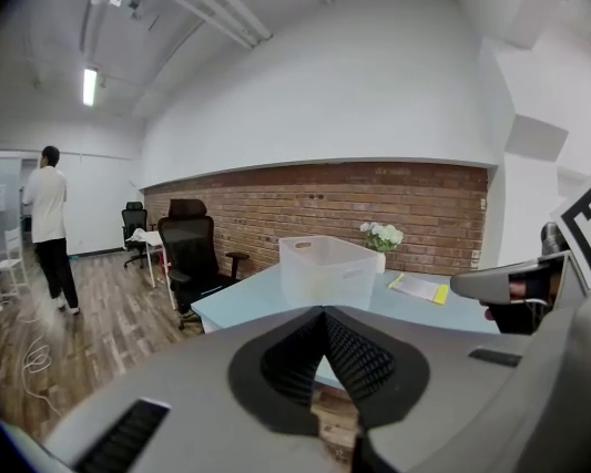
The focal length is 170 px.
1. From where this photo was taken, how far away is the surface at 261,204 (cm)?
135.4
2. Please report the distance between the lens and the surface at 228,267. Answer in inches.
66.0
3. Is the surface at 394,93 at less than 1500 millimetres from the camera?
Yes
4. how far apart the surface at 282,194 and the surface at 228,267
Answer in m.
0.971
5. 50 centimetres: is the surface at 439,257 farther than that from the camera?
Yes
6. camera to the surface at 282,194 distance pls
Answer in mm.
1242
